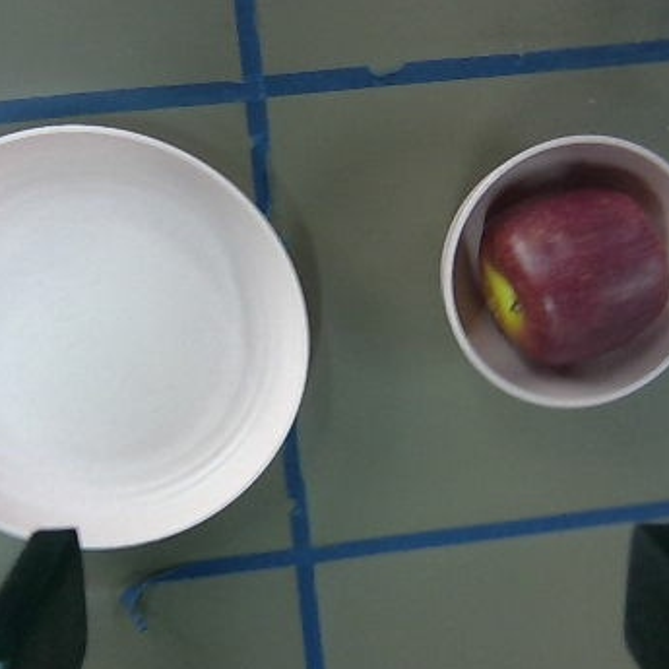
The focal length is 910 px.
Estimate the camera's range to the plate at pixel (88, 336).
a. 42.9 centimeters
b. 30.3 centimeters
a. 42.9 centimeters

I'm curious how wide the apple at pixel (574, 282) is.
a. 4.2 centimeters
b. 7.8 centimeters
b. 7.8 centimeters

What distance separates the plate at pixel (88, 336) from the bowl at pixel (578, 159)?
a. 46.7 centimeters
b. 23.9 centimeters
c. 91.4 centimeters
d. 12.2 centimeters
b. 23.9 centimeters

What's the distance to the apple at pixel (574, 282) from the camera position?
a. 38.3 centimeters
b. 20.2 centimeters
a. 38.3 centimeters

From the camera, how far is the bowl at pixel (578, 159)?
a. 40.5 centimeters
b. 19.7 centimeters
a. 40.5 centimeters

